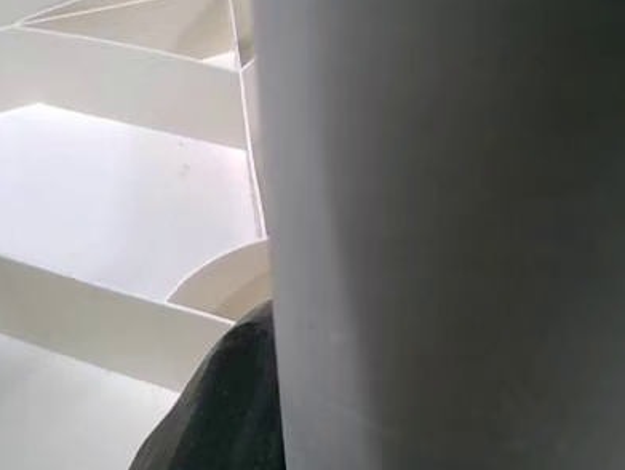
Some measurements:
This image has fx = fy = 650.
The distance from the camera to the leg at (x=557, y=189) is 4.8 centimetres.
The camera's distance to point (x=589, y=128) comes out to 4.6 centimetres.
The distance between the lens and point (x=3, y=352) is 17.2 centimetres.
Between point (x=509, y=183) and point (x=202, y=376), the object deeper in the scene is point (x=202, y=376).
The distance between the lens and point (x=595, y=34) is 4.3 centimetres.
